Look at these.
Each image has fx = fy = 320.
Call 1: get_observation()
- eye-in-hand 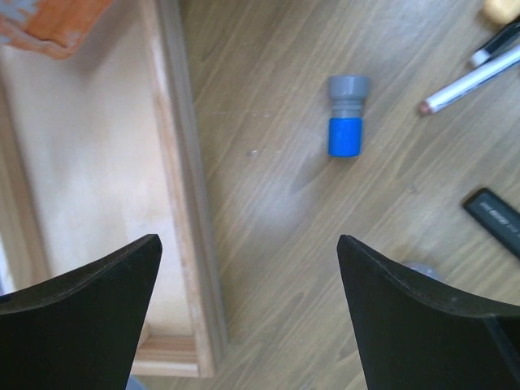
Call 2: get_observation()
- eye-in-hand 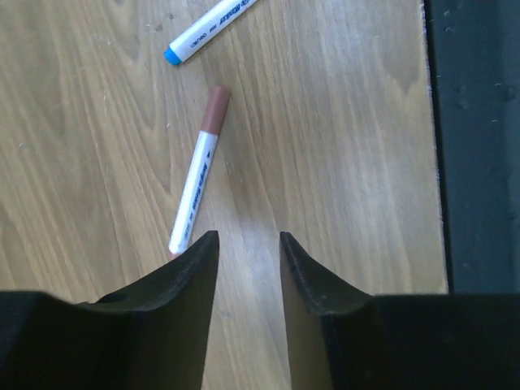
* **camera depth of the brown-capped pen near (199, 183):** 21.5 cm
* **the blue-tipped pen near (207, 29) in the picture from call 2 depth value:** 19.4 cm
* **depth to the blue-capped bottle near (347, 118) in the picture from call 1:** 25.5 cm
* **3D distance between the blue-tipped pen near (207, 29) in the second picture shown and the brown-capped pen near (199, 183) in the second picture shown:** 9.7 cm
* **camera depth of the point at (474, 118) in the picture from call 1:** 24.8 cm
